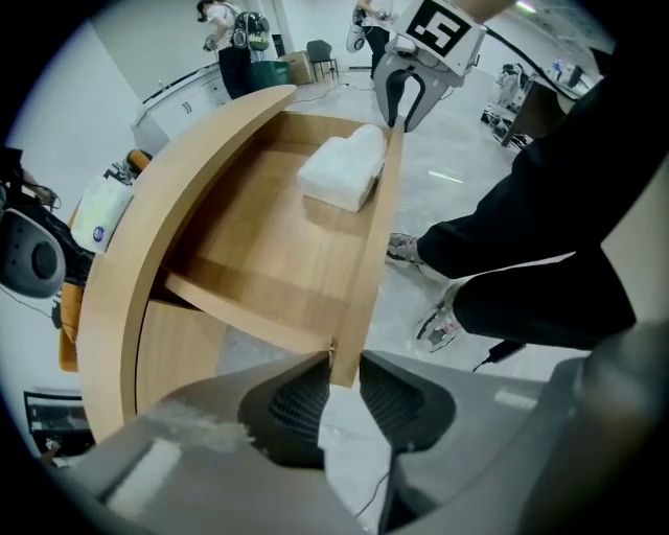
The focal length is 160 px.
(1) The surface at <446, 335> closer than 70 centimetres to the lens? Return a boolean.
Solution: true
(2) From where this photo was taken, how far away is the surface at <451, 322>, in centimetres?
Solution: I'd say 36.1 centimetres.
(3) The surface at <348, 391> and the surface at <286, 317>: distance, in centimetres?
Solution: They're about 40.2 centimetres apart.
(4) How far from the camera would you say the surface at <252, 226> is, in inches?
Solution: Its depth is about 6.8 inches.
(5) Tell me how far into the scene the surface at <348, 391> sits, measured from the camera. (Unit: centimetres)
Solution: I'd estimate 39.8 centimetres.
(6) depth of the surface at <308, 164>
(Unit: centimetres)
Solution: The camera is 17.6 centimetres from the surface at <308, 164>.
